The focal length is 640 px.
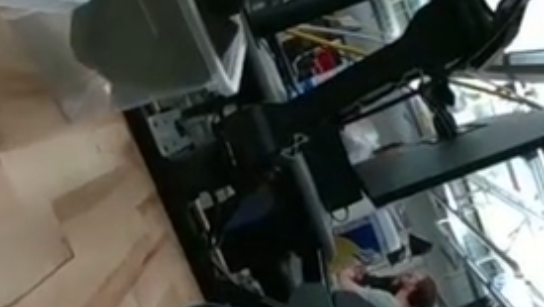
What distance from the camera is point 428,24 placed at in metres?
0.660

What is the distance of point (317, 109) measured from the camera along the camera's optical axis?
71.5cm

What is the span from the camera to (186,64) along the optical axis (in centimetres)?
52.4

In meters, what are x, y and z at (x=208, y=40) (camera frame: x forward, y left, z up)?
(0.517, 0.050, 0.088)

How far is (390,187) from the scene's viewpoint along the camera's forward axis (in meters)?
1.049

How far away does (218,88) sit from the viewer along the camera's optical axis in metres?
0.537

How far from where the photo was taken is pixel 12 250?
0.310 metres

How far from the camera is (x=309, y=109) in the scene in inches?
28.21

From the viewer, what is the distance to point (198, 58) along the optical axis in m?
0.521

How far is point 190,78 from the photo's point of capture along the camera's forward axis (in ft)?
1.736
